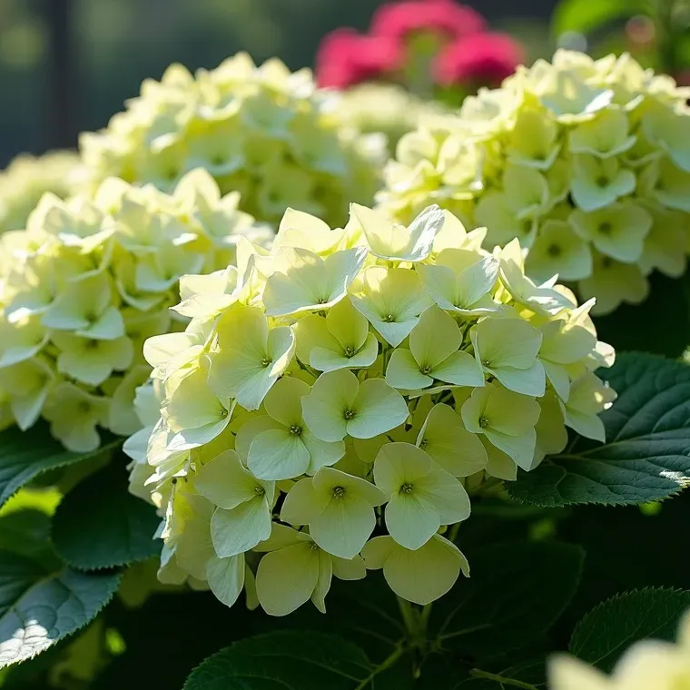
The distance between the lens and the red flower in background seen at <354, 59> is 119 cm.
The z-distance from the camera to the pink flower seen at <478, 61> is 108 cm.
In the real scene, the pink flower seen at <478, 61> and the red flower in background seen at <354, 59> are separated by 14 cm, point to point.
